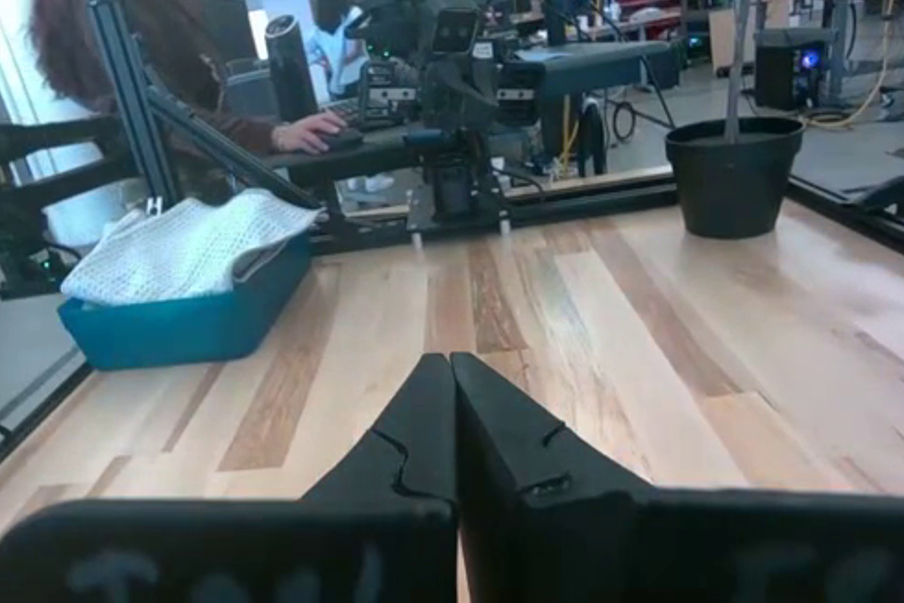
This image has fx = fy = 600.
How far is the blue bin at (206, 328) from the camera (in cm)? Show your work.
True span ≈ 20.7 cm
Opposite edges: (80, 349), (292, 291)
Apparent span = sqrt((292 - 80)^2 + (349 - 291)^2) = 220 px
Depth = focal length * true span / apparent span = 600 * 20.7 / 220 = 56.5 cm
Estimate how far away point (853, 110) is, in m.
4.172
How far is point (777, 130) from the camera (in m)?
0.592
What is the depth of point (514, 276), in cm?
59.6
